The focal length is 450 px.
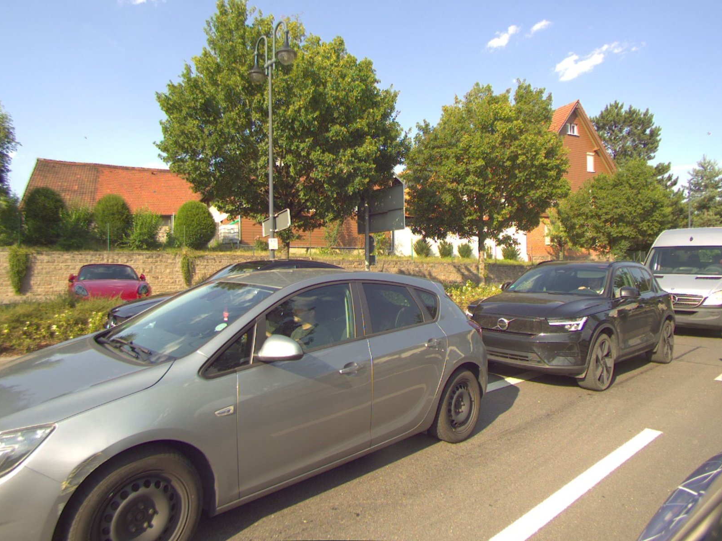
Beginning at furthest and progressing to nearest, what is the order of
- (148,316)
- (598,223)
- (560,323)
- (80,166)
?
(80,166) > (598,223) > (560,323) > (148,316)

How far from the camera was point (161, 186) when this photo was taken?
39.5 m

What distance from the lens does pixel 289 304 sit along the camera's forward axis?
293 centimetres

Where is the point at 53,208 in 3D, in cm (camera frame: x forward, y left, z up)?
(1932, 1387, 270)

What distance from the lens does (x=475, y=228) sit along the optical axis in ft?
62.1

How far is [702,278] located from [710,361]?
151 inches

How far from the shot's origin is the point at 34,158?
3747 cm

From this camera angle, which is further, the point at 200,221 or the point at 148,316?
the point at 200,221

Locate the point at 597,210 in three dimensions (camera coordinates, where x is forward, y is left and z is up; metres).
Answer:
(25.27, -12.83, 3.15)

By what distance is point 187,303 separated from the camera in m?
3.63

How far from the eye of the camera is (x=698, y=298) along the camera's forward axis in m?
10.4

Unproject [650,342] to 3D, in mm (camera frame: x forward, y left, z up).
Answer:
(6833, -4208, -1016)

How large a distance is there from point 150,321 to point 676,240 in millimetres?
12976

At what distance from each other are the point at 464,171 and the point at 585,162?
26026 mm

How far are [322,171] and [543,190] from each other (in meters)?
10.00

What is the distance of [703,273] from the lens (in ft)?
35.4

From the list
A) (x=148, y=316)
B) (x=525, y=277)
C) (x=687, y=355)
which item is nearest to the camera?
(x=148, y=316)

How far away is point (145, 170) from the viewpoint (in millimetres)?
41393

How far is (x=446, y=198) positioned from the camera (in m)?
17.0

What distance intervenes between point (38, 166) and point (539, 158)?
39873 millimetres

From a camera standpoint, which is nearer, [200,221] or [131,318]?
[131,318]

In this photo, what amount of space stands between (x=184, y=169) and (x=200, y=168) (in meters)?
0.58
